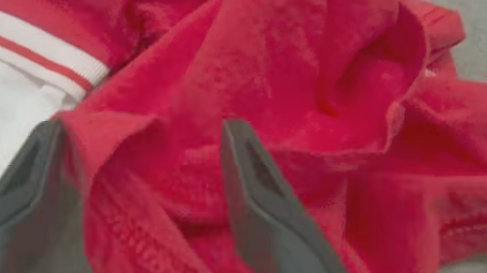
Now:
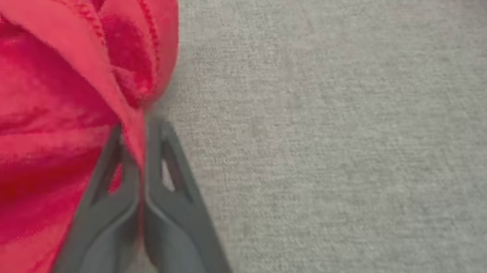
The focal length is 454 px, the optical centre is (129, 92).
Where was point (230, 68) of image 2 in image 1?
hidden
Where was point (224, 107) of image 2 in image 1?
hidden
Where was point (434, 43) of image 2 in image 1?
out of view
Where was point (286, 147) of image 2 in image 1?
hidden
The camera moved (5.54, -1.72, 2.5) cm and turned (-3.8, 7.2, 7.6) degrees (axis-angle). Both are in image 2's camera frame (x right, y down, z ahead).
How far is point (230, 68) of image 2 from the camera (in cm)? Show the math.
Same point in image 1: hidden, so can't triangulate
Estimated depth ≈ 17.9 cm
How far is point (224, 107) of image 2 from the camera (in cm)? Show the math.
Same point in image 1: hidden, so can't triangulate
Estimated depth ≈ 16.5 cm
